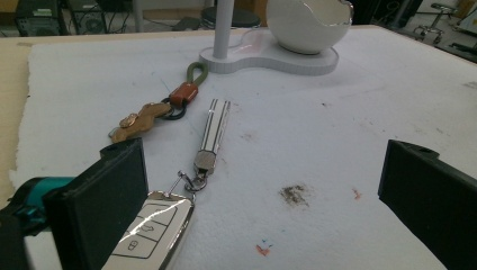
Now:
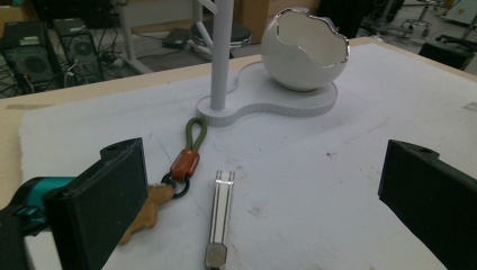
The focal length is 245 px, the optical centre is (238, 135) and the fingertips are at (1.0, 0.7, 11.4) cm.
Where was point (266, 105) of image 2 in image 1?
[267, 60]
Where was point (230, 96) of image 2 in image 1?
[232, 49]
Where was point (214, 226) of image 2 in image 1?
[205, 139]
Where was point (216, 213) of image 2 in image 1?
[208, 129]
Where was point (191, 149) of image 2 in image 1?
[191, 83]
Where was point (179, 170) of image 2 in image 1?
[177, 96]
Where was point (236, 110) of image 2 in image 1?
[238, 60]
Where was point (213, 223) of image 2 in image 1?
[205, 137]
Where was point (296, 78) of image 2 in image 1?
[298, 38]
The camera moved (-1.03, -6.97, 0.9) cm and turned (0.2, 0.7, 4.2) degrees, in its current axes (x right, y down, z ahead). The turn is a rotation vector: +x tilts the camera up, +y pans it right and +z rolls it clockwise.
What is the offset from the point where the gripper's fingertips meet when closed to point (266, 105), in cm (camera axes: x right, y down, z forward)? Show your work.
Match in image 1: (267, 60)
Lens distortion: small
Corrected for the turn = (267, 60) rotated by (-0.2, -0.7, -4.2) degrees = (258, 59)
Parallax in y = 59 − 105 = -46 px
Pixels from centre = 59 − 135 = -76 px
Depth = (focal length × move down − pixels from centre × move ahead) / parallax = (245 × (-6.97) − (-76) × 0.9) / (-46) = (-1707.65 − (-68.4)) / (-46) = -1639.25 / (-46) = 35.6 cm
Right of the camera = (x − centre x) × depth / focal length = (266 − 238) × 35.6 / 245 = 4.1 cm
Down from the camera = (y − centre y) × depth / focal length = (105 − 135) × 35.6 / 245 = -4.4 cm
Offset = (right, down, depth) − fingertips = (4.1, -4.4, 35.6) − (1.0, 0.7, 11.4) = (3.1, -5.1, 24.2) cm
Between the fingers? no
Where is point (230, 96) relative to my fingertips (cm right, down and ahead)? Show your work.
Match in image 1: (232, 49)
Lens distortion: small
Corrected for the turn = (232, 49) rotated by (-0.2, -0.7, -4.2) degrees = (223, 51)
Parallax in y = 51 − 96 = -45 px
Pixels from centre = 51 − 135 = -84 px
Depth = (focal length × move down − pixels from centre × move ahead) / parallax = (245 × (-6.97) − (-84) × 0.9) / (-45) = (-1707.65 − (-75.6)) / (-45) = -1632.05 / (-45) = 36.3 cm
Right of the camera = (x − centre x) × depth / focal length = (230 − 238) × 36.3 / 245 = -1.2 cm
Down from the camera = (y − centre y) × depth / focal length = (96 − 135) × 36.3 / 245 = -5.8 cm
Offset = (right, down, depth) − fingertips = (-1.2, -5.8, 36.3) − (1.0, 0.7, 11.4) = (-2.2, -6.5, 24.9) cm
Between the fingers? no
